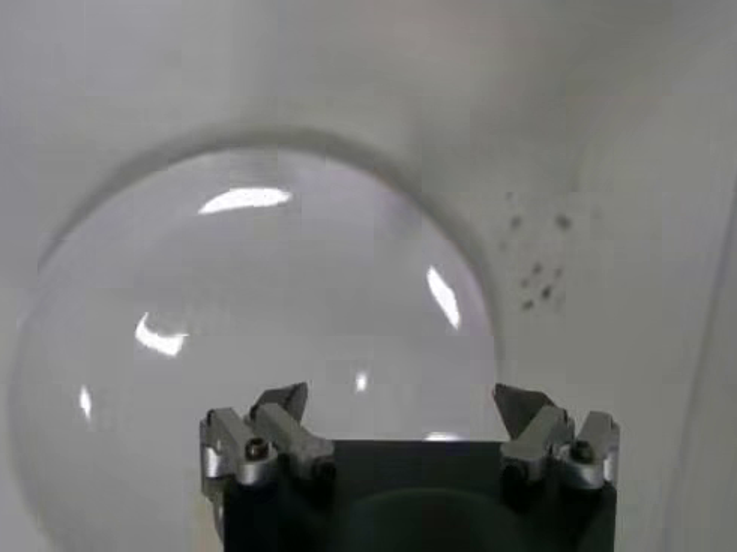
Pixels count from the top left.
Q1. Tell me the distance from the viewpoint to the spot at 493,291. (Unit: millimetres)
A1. 380 millimetres

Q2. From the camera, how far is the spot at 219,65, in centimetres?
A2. 34.1 centimetres

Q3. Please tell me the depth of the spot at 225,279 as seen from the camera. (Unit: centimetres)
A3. 34.0 centimetres

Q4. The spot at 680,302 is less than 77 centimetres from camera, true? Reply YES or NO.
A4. YES

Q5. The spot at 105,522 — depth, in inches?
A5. 12.9 inches

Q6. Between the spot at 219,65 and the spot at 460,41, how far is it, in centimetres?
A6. 17.4 centimetres

